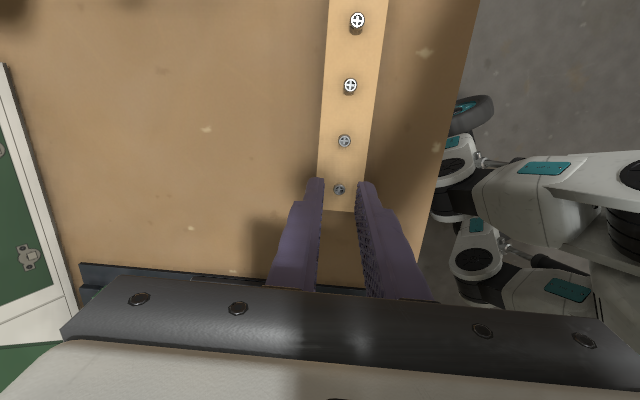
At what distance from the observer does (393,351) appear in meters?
0.063

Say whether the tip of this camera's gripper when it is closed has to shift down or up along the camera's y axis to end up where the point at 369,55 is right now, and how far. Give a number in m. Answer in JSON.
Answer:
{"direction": "up", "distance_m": 0.090}

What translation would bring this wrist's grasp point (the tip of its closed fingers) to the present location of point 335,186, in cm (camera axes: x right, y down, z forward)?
(-0.3, -0.7, 0.7)

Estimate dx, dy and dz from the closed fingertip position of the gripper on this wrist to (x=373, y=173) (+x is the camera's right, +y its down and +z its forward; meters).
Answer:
(0.030, -0.018, 0.031)

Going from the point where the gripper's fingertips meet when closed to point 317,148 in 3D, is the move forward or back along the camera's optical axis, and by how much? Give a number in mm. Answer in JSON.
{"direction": "forward", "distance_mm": 25}

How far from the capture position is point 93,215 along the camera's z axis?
266 millimetres

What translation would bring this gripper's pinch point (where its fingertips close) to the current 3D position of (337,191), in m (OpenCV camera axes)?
(-0.001, -0.003, 0.009)

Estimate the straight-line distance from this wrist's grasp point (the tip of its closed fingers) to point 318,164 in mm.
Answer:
29

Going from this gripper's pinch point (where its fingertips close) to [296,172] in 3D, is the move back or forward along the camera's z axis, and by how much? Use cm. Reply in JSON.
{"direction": "forward", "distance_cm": 3.4}

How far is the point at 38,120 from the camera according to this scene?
235mm

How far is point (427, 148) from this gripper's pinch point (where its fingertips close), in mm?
82

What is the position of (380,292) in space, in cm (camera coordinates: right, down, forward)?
(2.1, 3.2, 10.0)

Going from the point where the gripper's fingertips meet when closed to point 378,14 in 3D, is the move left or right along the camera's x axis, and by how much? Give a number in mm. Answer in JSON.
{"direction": "right", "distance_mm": 22}

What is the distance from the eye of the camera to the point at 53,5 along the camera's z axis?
0.669 ft

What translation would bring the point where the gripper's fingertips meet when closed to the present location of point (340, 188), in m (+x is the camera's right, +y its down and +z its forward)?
(0.001, -0.005, 0.008)

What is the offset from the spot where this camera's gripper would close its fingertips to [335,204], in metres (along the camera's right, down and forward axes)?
(-0.002, 0.007, 0.021)

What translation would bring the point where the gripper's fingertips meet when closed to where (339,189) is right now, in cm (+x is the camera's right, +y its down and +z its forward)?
(0.1, -0.4, 1.0)
